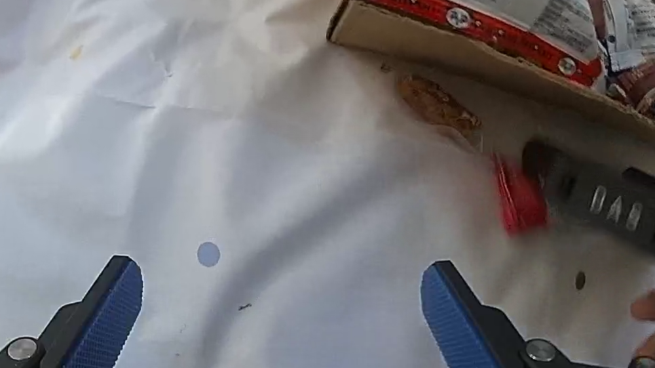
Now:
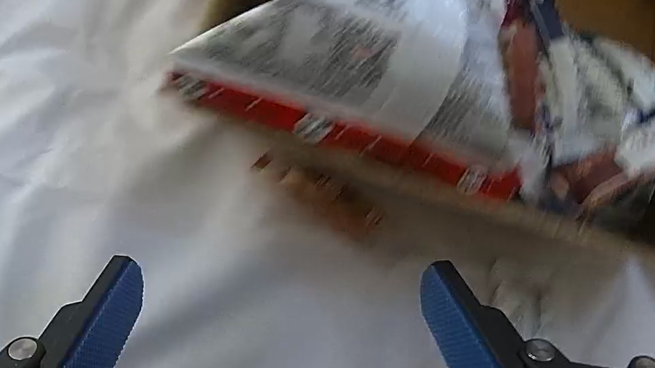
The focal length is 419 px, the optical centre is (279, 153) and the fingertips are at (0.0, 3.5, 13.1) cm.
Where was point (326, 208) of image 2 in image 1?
[432, 113]
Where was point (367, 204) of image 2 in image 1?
[467, 110]
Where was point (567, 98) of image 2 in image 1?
[618, 19]
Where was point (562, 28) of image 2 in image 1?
out of view
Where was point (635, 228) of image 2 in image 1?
out of view
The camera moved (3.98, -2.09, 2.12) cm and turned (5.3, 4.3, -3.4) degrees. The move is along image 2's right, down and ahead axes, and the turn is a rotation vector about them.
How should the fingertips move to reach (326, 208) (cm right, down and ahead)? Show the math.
Same point in image 1: (432, 113)
Lens distortion: too large to triangulate
Depth ≈ 17.8 cm
Right of the camera = (x - centre x) · depth / focal length = (326 - 279) · 17.8 / 419 = 2.0 cm
Down from the camera = (y - centre y) · depth / focal length = (208 - 153) · 17.8 / 419 = 2.3 cm
Offset = (right, down, depth) - fingertips = (2.0, 2.3, 17.8) - (0.0, 3.5, 13.1) = (2.0, -1.2, 4.7) cm
If I closed now, would that point be between the fingertips? no
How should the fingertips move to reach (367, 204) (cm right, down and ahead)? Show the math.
Same point in image 1: (467, 110)
Lens distortion: too large to triangulate
Depth ≈ 17.7 cm
Right of the camera = (x - centre x) · depth / focal length = (367 - 279) · 17.7 / 419 = 3.7 cm
Down from the camera = (y - centre y) · depth / focal length = (204 - 153) · 17.7 / 419 = 2.2 cm
Offset = (right, down, depth) - fingertips = (3.7, 2.2, 17.7) - (0.0, 3.5, 13.1) = (3.7, -1.3, 4.6) cm
If I closed now, would that point be between the fingertips? no
